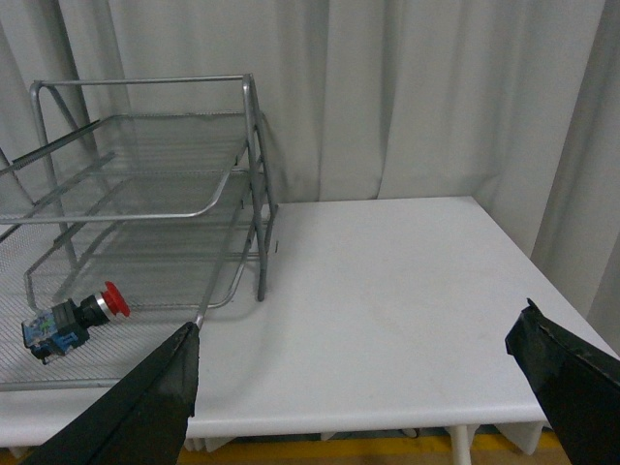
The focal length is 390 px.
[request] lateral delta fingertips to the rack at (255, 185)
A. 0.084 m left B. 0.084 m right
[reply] A
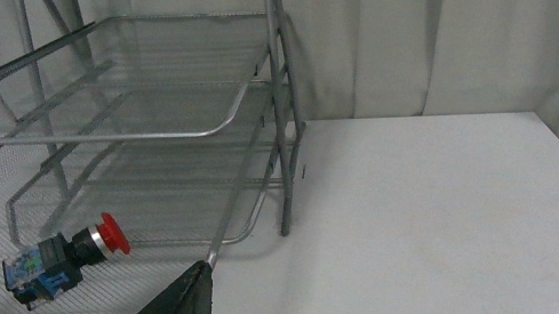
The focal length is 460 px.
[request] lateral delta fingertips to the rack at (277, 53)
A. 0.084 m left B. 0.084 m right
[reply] A
